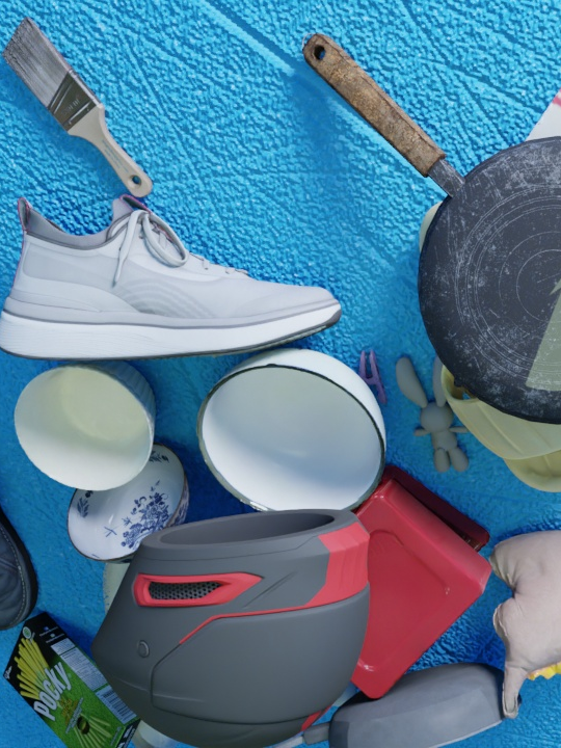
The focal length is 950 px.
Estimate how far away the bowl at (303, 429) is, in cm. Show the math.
Edge pixels: (197, 429), (385, 429)
Physical span ≈ 15.4 cm
Span in the image = 385 - 197 = 188 px
Distance from the camera = focal length · physical span / span in the image = 950 · 15.4 / 188 = 77.8 cm
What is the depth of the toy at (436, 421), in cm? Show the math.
Edge pixels: (407, 356), (450, 469)
Physical span ≈ 10.1 cm
Span in the image = √((450 - 407)² + (469 - 356)²) = 121 px
Distance from the camera = focal length · physical span / span in the image = 950 · 10.1 / 121 = 79.3 cm
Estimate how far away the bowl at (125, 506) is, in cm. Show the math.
Edge pixels: (70, 540), (185, 474)
Physical span ≈ 11.6 cm
Span in the image = √((185 - 70)² + (540 - 474)²) = 133 px
Distance from the camera = focal length · physical span / span in the image = 950 · 11.6 / 133 = 82.9 cm
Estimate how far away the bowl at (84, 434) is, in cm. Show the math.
Edge pixels: (14, 426), (154, 426)
Physical span ≈ 11.9 cm
Span in the image = 154 - 14 = 140 px
Distance from the camera = focal length · physical span / span in the image = 950 · 11.9 / 140 = 80.8 cm
